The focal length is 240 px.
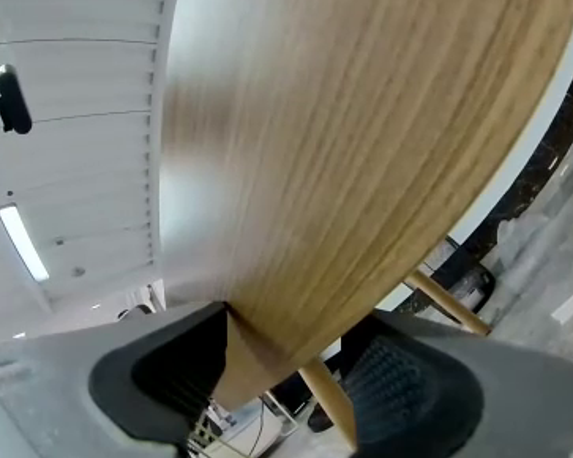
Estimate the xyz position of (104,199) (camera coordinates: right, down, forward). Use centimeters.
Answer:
(-216.2, -28.1, 242.8)

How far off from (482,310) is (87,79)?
286.9 centimetres

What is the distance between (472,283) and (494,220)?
24.9 centimetres

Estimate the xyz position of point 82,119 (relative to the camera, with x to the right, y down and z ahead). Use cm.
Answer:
(-192.3, -95.1, 166.7)

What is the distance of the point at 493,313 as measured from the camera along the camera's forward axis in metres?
0.48

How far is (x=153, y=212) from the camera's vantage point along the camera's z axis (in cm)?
308.1

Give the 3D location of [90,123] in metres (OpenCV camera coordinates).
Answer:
(-1.894, -0.936, 1.755)

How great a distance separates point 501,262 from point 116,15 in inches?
111.74

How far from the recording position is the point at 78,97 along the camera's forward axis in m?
1.50

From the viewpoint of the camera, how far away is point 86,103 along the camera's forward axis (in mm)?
1592

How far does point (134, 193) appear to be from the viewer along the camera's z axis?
2.70 meters

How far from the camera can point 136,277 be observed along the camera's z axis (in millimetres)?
3728

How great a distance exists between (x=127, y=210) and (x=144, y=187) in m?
0.41

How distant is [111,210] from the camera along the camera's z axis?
8.516ft

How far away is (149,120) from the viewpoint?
2.18 meters

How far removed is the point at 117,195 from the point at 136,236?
0.85m

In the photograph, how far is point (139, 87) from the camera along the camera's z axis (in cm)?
185.4

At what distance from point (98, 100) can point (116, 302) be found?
3601 millimetres
